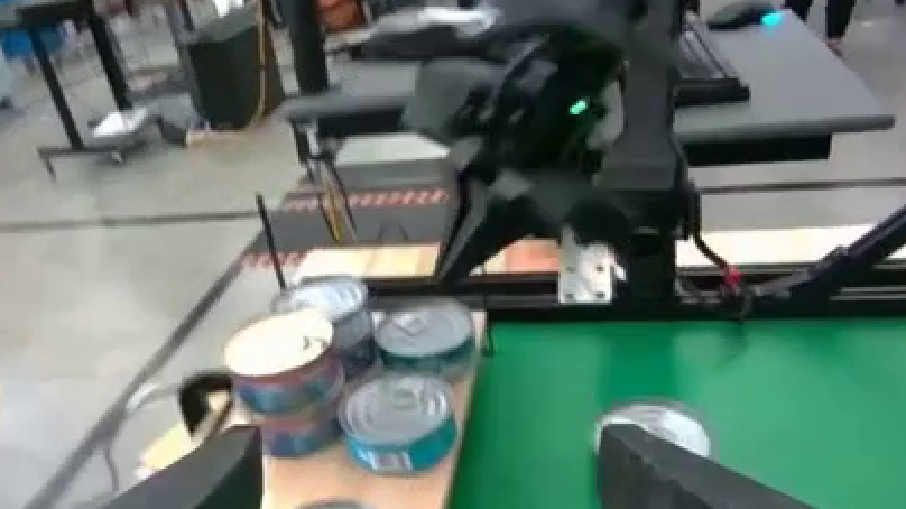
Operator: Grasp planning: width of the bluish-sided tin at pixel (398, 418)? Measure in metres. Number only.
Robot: 0.081
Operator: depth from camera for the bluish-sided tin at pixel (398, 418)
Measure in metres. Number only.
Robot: 0.527
